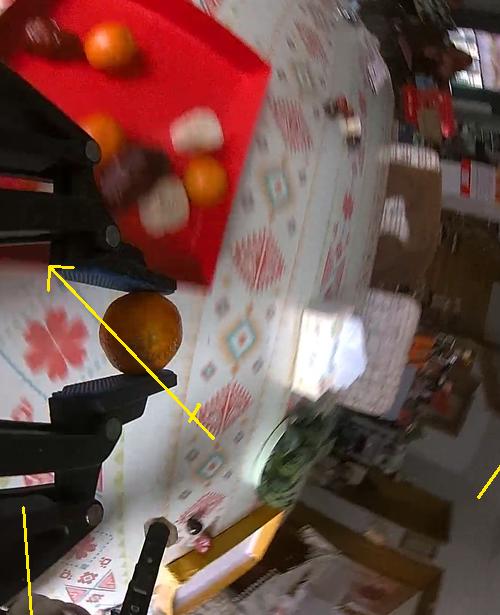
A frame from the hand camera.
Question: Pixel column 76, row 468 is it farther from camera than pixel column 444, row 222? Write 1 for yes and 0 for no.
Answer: 0

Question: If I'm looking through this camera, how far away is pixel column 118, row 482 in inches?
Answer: approx. 9 in

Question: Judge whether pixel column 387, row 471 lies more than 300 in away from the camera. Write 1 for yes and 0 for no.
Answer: 0

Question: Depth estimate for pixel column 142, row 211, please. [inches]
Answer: approx. 7 in

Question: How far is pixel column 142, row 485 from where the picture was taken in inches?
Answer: approx. 10 in

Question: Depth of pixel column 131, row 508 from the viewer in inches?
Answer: approx. 10 in

